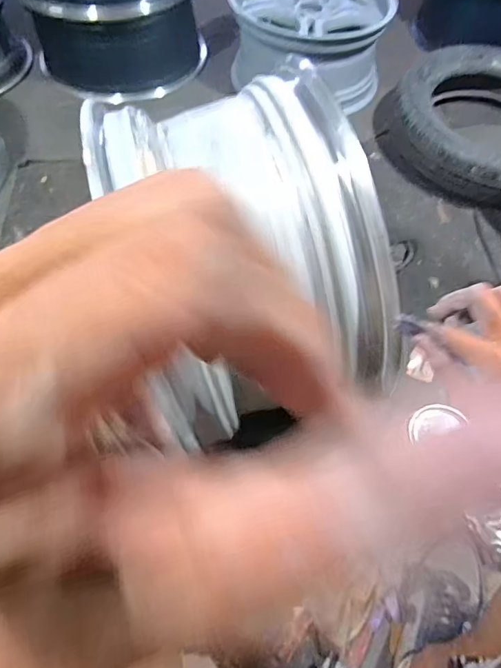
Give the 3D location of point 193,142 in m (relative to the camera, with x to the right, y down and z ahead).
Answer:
(-0.058, -0.196, 0.444)

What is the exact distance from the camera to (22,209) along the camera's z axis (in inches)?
41.73

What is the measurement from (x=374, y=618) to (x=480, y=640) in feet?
0.762

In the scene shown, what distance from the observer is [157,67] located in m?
1.321

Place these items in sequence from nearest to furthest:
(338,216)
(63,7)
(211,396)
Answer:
(338,216) → (211,396) → (63,7)

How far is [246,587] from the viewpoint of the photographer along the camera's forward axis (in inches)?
27.16

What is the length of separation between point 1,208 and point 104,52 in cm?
58.3

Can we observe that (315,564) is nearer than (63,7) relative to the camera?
Yes

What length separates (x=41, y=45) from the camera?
4.090 ft

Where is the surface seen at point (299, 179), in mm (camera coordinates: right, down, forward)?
(46, -145, 404)

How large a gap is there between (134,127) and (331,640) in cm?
73.4

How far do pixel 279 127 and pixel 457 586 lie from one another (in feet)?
2.293

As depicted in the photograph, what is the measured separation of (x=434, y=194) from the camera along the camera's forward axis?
1.046 meters

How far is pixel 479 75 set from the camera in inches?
42.75

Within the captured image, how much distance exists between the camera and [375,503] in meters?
0.766

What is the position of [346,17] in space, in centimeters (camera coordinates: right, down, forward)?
(24.7, -81.7, 106.3)

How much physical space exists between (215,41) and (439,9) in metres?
0.712

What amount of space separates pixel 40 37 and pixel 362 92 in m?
0.926

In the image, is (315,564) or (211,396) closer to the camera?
(211,396)

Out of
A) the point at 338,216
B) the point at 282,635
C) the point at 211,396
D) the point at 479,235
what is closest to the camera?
the point at 338,216

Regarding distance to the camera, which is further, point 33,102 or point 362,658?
point 33,102

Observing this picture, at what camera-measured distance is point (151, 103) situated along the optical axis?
4.590 feet

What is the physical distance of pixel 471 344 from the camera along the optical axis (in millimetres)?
346
